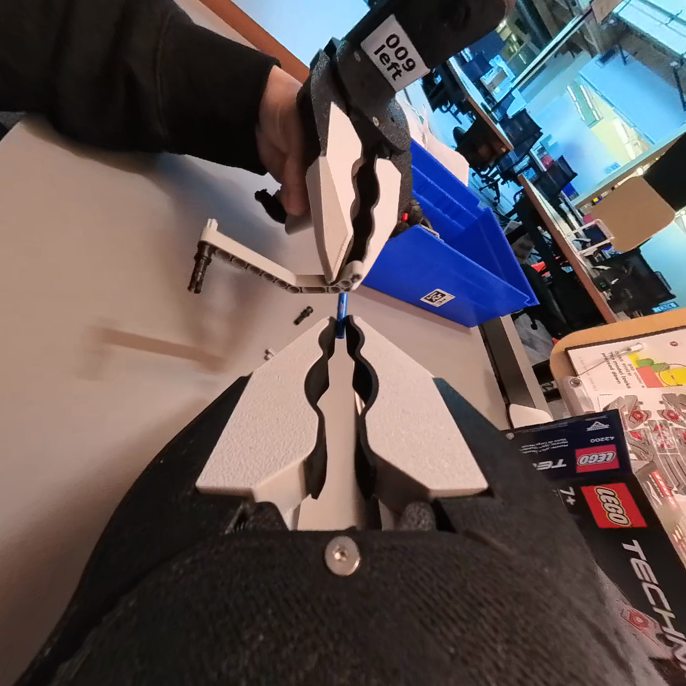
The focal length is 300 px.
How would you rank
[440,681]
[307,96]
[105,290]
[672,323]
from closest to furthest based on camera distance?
[440,681], [307,96], [105,290], [672,323]

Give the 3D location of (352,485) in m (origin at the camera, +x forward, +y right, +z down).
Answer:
(0.235, 0.007, 0.113)

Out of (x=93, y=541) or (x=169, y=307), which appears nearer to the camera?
(x=93, y=541)

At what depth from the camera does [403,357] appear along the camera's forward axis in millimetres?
104

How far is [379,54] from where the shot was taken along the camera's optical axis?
0.20 metres

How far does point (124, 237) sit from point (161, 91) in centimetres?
10.3

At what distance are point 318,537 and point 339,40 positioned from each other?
25.9cm

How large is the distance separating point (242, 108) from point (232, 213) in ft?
0.30

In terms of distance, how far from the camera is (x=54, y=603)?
0.12 meters

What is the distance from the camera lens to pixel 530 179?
4270 millimetres

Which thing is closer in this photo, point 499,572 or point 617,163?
point 499,572

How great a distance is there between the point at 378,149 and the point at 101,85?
0.619 feet

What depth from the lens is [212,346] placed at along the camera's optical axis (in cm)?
21.7

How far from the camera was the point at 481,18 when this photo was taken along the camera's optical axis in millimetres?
161

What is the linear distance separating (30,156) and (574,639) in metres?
0.33

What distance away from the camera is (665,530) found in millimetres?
208

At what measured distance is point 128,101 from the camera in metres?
0.21

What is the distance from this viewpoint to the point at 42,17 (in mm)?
181

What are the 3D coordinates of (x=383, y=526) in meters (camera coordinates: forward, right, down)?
(0.221, 0.029, 0.138)

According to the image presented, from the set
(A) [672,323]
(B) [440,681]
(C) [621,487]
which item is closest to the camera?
(B) [440,681]

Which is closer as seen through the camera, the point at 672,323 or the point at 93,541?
the point at 93,541

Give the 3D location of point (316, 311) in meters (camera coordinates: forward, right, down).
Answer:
(0.299, -0.027, -0.030)

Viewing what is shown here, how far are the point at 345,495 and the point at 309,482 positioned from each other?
6.94 inches
